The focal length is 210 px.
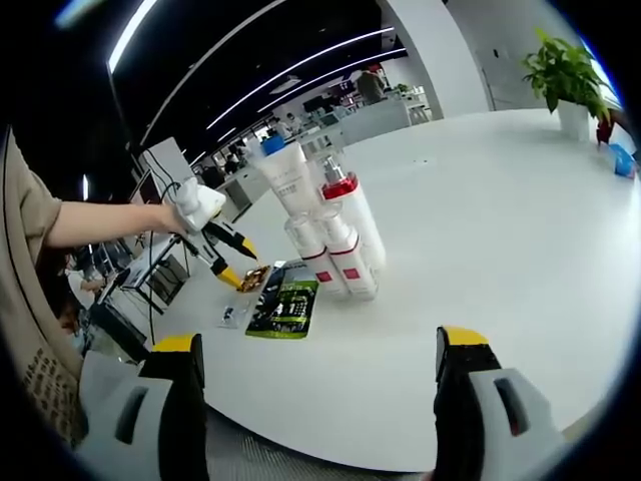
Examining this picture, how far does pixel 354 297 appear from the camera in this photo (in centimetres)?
24.5

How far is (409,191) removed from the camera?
1.284 ft

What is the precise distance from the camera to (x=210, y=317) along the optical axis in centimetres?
35.5

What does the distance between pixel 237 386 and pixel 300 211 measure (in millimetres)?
237

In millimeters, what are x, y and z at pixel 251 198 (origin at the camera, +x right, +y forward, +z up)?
(-1024, 3065, 621)

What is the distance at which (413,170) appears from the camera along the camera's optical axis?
45.9 centimetres

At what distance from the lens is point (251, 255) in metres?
0.40

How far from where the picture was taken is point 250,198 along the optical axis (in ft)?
10.08

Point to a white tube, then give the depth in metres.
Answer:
(288, 176), 0.228 metres

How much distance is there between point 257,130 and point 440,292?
553.8 centimetres

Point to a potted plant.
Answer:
(566,70)

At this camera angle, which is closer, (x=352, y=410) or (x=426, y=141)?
(x=352, y=410)

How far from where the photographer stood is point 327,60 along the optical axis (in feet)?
11.78

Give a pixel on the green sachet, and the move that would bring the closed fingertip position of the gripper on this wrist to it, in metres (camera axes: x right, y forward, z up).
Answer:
(285, 306), offset (-0.058, 0.160, -0.039)

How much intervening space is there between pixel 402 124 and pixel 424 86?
1935 mm

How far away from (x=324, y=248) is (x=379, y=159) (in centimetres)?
53.4

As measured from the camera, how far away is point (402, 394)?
134mm

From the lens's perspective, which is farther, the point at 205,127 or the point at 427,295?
the point at 205,127

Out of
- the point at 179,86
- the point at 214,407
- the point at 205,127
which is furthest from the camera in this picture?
the point at 205,127

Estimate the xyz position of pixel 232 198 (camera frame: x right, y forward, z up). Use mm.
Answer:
(-1565, 3562, 740)
